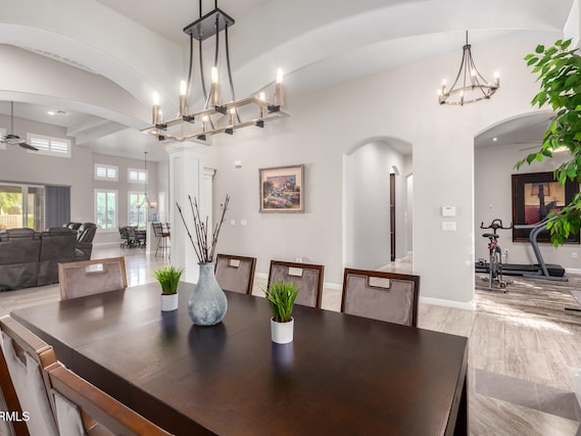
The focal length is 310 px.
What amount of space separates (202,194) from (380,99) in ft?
10.1

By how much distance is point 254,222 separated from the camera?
6.04m

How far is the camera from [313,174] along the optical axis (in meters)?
5.35

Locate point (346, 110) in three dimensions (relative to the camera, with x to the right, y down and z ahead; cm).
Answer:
(91, -175, 503)

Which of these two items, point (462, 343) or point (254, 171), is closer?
point (462, 343)

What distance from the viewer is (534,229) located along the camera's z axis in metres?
6.23

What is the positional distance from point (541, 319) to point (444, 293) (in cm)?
105

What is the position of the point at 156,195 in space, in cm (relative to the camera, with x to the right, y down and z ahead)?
(-586, -98, 1333)

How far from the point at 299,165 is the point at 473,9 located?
3451mm

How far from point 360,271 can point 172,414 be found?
1.32 meters

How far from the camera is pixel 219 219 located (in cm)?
674

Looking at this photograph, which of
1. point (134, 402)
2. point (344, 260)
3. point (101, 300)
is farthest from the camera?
point (344, 260)

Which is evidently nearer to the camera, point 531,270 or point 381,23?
point 381,23

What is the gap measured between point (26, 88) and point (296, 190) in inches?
170

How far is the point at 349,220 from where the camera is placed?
5301 millimetres

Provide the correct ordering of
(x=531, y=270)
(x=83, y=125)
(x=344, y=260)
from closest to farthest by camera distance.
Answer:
(x=344, y=260) → (x=531, y=270) → (x=83, y=125)

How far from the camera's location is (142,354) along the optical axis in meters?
1.20

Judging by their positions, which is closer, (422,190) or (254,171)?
(422,190)

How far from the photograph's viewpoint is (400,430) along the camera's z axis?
0.80 meters

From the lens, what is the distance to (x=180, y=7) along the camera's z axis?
2882 millimetres

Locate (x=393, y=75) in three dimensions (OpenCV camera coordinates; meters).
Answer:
(1.53, -2.12, 4.61)

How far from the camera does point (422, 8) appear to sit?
2252 mm

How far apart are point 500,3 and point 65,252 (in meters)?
6.90
